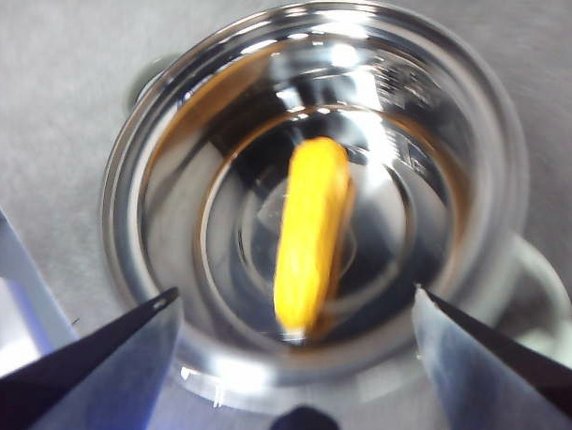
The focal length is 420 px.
Prompt: Of point (x=112, y=92) and the yellow-orange corn near (x=313, y=232), which one is farther from the camera? Tell me briefly.
Response: Point (x=112, y=92) is more distant.

Prompt: distance camera point (x=172, y=216)
Tell me briefly.
Response: Around 294 millimeters.

Prompt: How far apart are point (x=172, y=216) and the yellow-orange corn near (x=313, y=232) in real space, point to point? Tell me briefly.
Response: Somewhere around 100 millimeters.

Prompt: Seen from the camera, which is farther off, point (x=199, y=158) or point (x=564, y=395)? Tell me briefly.
Response: Point (x=199, y=158).

